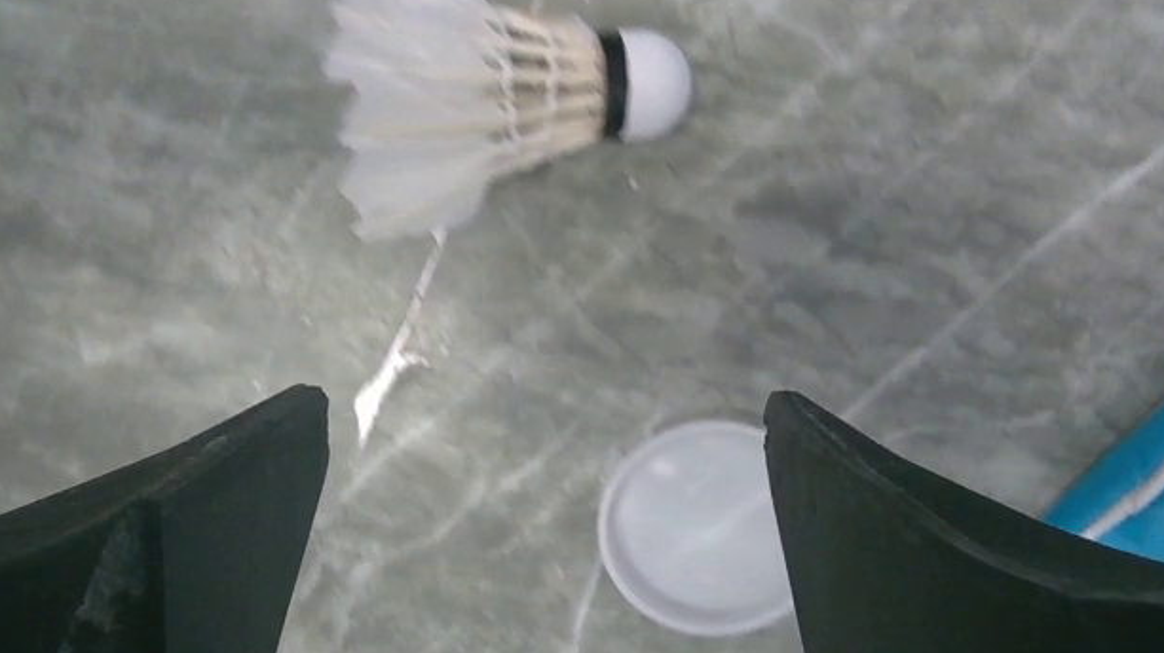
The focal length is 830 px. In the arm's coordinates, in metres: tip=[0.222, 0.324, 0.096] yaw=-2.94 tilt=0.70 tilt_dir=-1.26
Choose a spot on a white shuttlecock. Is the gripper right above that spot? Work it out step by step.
White shuttlecock: at (494, 88)
Going straight down, the gripper lands at: (581, 318)
Offset right in the picture ≈ -0.015 m
Offset up in the picture ≈ 0.059 m
Picture right, in the arm's axes = (cos(yaw), sin(yaw)) = (cos(-2.94), sin(-2.94)) = (-0.980, -0.200)
Picture up, in the arm's axes = (-sin(yaw), cos(yaw)) = (0.200, -0.980)
Move = offset right × picture right + offset up × picture up = -0.015 × (-0.980, -0.200) + 0.059 × (0.200, -0.980) = (0.026, -0.055) m
Target = tip + move = (0.222, 0.324) + (0.026, -0.055) = (0.248, 0.269) m
Distance to move = √(0.026² + (-0.055)²) = 0.061 m
Lined up (within 0.02 m)? 0.061 ≥ 0.02, so no
